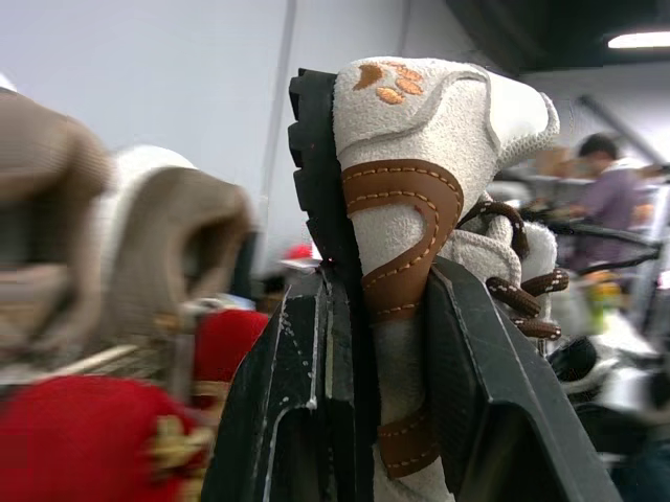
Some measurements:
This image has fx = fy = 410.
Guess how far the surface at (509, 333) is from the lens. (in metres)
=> approximately 0.067 m
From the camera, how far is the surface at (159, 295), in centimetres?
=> approximately 24.3 cm
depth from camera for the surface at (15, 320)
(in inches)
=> approximately 6.6 in
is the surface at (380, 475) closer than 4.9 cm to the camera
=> no
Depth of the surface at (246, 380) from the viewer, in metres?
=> approximately 0.064 m
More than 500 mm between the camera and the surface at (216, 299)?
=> no
